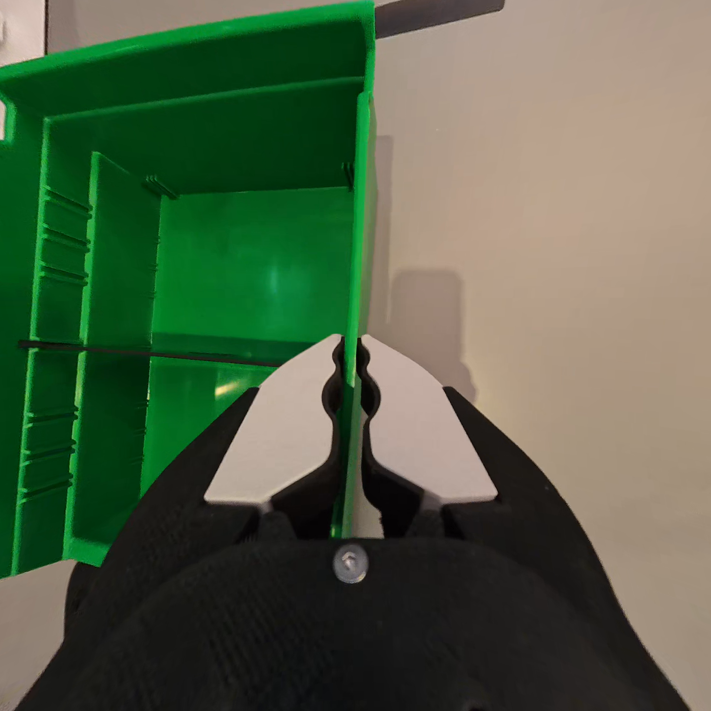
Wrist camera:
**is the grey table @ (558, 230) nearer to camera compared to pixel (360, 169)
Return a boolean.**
false

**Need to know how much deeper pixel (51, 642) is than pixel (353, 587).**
8.9 inches

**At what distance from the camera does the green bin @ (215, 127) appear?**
6.9 inches

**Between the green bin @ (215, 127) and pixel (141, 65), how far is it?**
1.5 inches

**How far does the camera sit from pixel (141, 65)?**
5.7 inches

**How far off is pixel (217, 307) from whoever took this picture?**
9.3 inches

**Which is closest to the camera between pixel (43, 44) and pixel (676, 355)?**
pixel (676, 355)

